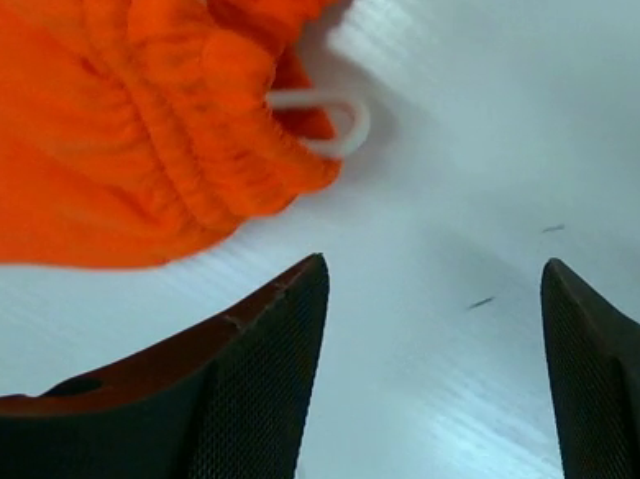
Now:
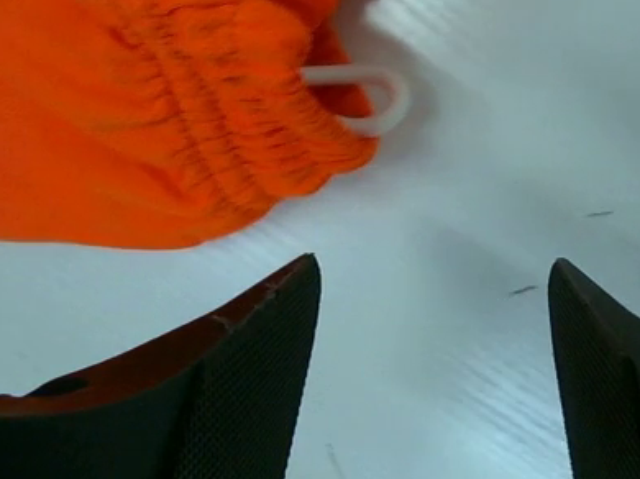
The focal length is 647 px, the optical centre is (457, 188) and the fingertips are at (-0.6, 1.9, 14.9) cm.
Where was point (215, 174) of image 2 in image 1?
[182, 196]
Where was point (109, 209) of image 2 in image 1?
[78, 231]
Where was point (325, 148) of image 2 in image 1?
[290, 170]
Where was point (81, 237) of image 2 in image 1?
[51, 259]
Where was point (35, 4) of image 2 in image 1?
[6, 31]
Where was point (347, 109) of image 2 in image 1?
[309, 131]
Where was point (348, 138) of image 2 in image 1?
[312, 161]
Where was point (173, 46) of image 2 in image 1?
[142, 76]
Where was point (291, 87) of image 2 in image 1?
[257, 115]
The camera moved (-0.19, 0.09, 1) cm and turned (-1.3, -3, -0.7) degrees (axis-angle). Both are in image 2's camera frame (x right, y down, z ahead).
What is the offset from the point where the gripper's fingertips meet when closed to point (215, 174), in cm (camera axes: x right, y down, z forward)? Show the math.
In image 1: (182, 196)
Lens distortion: small
Corrected for the turn = (182, 196) rotated by (1.3, 3, 0.7) degrees = (221, 178)
Shift in x = 221 - 215 = 6 px, too small to triangulate
Depth ~ 18.8 cm
Right of the camera = (x - centre x) * depth / focal length = (215 - 457) * 18.8 / 647 = -7.0 cm
Down from the camera = (y - centre y) * depth / focal length = (174 - 188) * 18.8 / 647 = -0.4 cm
Offset = (right, down, depth) - fingertips = (-7.0, -0.4, 18.8) - (-0.6, 1.9, 14.9) = (-6.4, -2.3, 3.9) cm
Is that point where the fingertips would close? no
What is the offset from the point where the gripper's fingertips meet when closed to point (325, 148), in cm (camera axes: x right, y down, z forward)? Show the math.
In image 1: (290, 170)
Lens distortion: small
Corrected for the turn = (290, 170) rotated by (1.3, 3, 0.7) degrees = (326, 154)
Shift in y = 154 - 148 = 6 px, too small to triangulate
Depth ~ 18.0 cm
Right of the camera = (x - centre x) * depth / focal length = (325 - 457) * 18.0 / 647 = -3.7 cm
Down from the camera = (y - centre y) * depth / focal length = (148 - 188) * 18.0 / 647 = -1.1 cm
Offset = (right, down, depth) - fingertips = (-3.7, -1.1, 18.0) - (-0.6, 1.9, 14.9) = (-3.1, -3.0, 3.1) cm
Is that point where the fingertips would close? no
